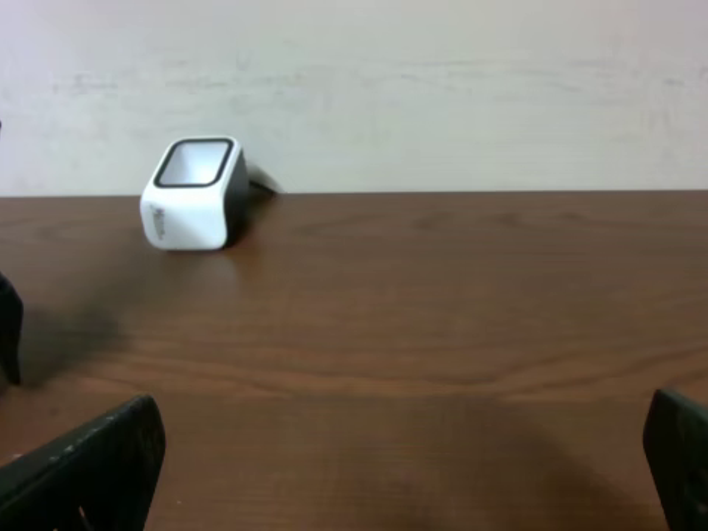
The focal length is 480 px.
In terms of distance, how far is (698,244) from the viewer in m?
0.437

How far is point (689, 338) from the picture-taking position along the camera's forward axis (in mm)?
330

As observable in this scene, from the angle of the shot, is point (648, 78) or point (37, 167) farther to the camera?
point (37, 167)

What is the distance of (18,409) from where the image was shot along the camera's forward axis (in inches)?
13.34

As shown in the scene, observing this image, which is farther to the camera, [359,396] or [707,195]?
[707,195]

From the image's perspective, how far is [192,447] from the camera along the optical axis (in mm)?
296

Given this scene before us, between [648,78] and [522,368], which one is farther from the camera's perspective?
[648,78]

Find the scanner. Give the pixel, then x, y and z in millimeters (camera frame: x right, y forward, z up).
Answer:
[195, 192], at (-152, 479, 71)

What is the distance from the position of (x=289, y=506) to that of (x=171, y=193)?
0.330 meters

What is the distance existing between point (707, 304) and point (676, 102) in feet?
0.856

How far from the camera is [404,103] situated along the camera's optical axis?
1.763ft

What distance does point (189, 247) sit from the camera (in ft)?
1.644

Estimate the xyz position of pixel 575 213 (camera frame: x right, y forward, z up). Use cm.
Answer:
(24.7, 51.1, 5.8)

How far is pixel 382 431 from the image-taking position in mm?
291

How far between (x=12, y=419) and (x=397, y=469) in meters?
0.255

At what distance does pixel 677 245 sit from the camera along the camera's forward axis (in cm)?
43.8

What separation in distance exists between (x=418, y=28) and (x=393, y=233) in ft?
0.714

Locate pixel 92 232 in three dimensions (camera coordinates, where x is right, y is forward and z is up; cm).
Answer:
(-29.4, 56.6, 3.8)
